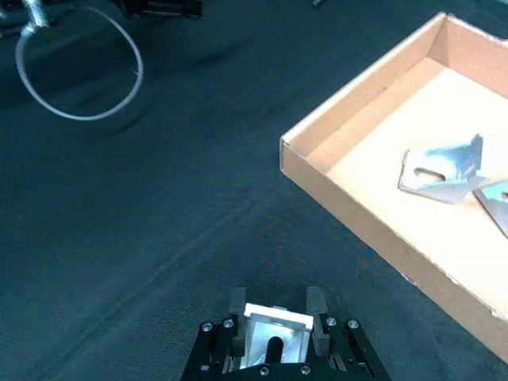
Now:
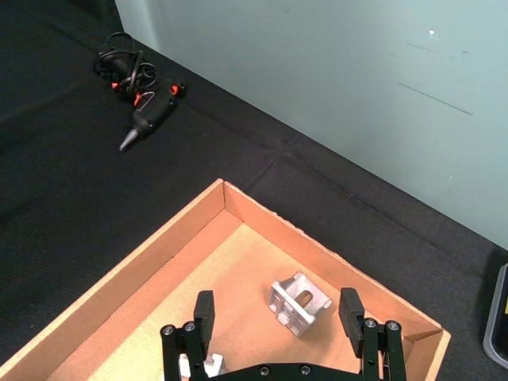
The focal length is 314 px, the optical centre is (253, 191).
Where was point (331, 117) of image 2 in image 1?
hidden
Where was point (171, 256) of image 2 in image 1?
[385, 87]
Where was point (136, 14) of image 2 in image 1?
out of view
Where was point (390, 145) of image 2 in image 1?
out of view
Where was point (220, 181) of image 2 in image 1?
[441, 15]
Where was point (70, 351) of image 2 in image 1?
[317, 143]
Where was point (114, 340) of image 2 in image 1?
[350, 142]
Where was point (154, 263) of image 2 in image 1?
[378, 85]
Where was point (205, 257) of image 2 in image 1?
[416, 91]
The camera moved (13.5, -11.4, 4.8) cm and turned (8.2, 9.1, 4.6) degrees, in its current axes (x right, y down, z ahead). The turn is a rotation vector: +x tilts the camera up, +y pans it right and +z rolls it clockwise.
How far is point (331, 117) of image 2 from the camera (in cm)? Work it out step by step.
Same point in image 1: hidden, so can't triangulate
Estimated depth ≈ 66.9 cm
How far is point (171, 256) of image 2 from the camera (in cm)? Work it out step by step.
Same point in image 1: (385, 87)
Lens distortion: small
Without the rotation = (385, 87) rotated by (-8.2, -9.1, -4.6) degrees = (320, 131)
Shift in x = 320 - 171 = 149 px
Pixels from centre = 320 - 253 = 67 px
Depth = (focal length × move right - pixels from centre × move ahead) / shift = (314 × 13.5 - 67 × 4.8) / 149 = (4239 - 321.6) / 149 = 3917.4 / 149 = 26.3 cm
